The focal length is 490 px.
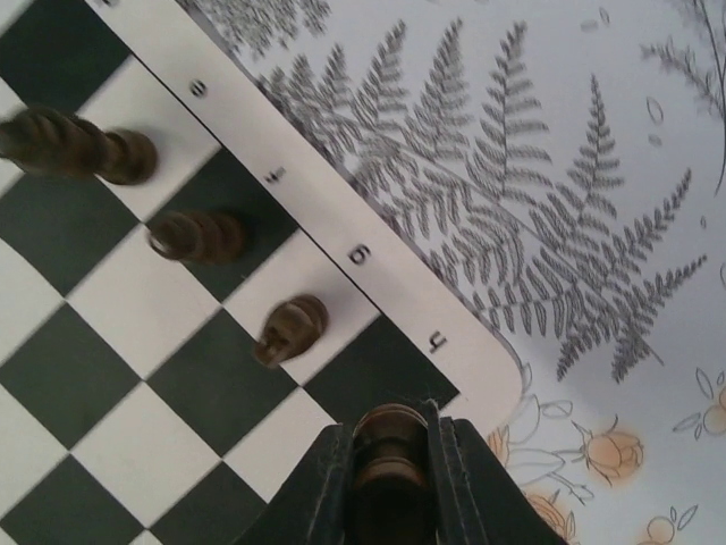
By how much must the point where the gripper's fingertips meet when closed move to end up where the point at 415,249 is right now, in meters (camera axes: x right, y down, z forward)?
(0.010, -0.042, 0.063)

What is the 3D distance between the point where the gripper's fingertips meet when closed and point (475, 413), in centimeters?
7.3

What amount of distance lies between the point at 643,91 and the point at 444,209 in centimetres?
7.3

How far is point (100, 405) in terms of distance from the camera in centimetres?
16.8

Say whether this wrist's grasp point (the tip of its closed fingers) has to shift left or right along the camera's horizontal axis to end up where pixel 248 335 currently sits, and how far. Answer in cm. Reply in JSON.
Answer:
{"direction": "left", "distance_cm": 4.4}

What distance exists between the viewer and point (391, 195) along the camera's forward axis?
0.516ft

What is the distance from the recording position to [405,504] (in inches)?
2.87

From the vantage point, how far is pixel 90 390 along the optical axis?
16.7cm

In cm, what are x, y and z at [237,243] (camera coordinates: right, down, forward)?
(-3.9, -0.9, 15.4)

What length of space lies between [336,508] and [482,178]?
11.5 cm

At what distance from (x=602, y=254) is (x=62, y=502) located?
201 millimetres

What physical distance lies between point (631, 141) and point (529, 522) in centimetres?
13.6

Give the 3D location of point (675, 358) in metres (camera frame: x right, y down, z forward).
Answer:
(0.104, 0.028, 0.154)

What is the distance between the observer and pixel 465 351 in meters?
0.16

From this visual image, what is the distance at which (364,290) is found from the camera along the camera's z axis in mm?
159

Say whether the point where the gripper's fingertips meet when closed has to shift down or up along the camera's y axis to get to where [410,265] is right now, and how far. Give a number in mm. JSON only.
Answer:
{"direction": "up", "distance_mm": 37}

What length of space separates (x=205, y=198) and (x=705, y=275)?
164 millimetres

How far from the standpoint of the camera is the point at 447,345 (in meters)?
0.16

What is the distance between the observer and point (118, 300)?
0.539 feet

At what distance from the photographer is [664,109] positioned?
14.9 cm

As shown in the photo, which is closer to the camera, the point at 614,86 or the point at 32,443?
the point at 614,86

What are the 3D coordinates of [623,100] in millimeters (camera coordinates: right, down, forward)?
(83, -55, 150)

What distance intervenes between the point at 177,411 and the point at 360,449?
10.2 cm
